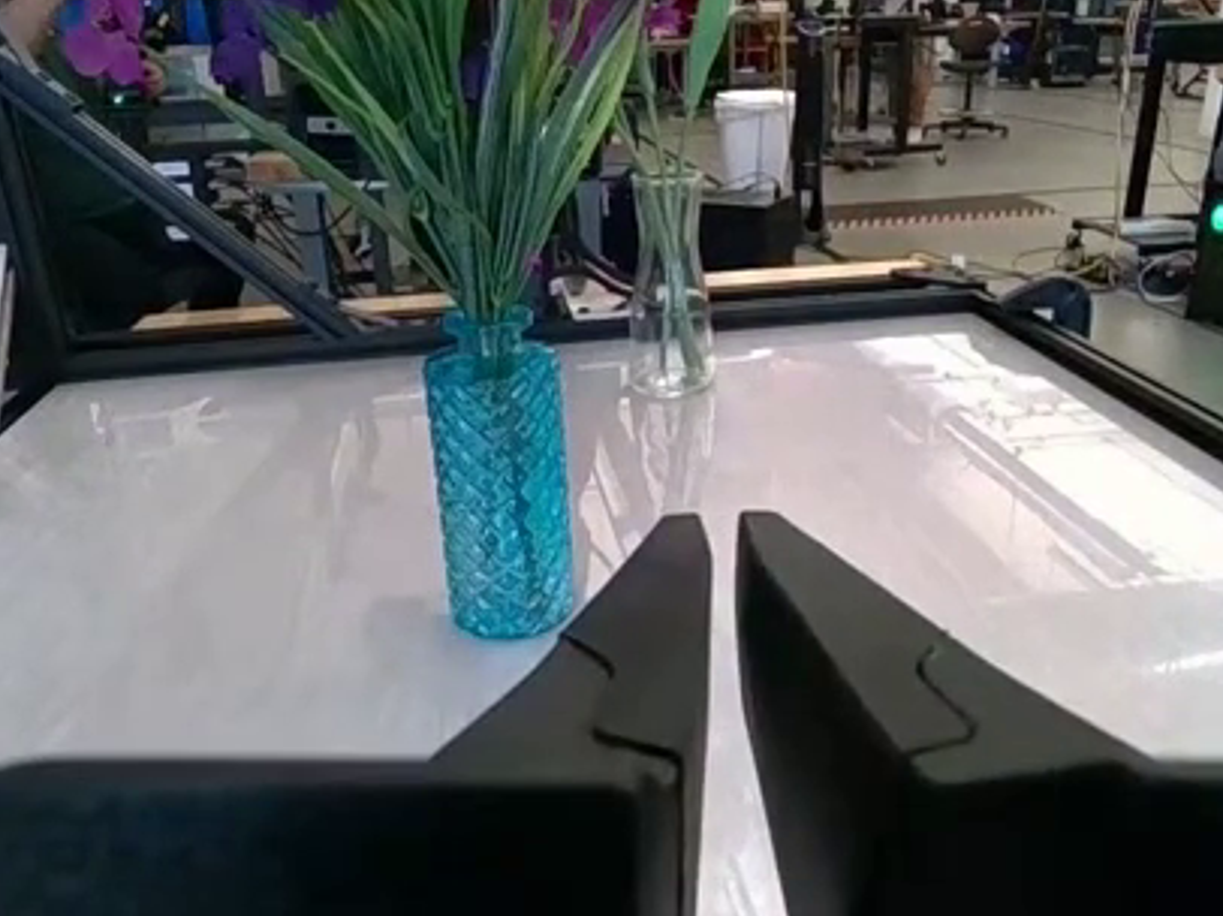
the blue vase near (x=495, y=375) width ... 5.1 cm
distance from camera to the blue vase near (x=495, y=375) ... 37.6 cm
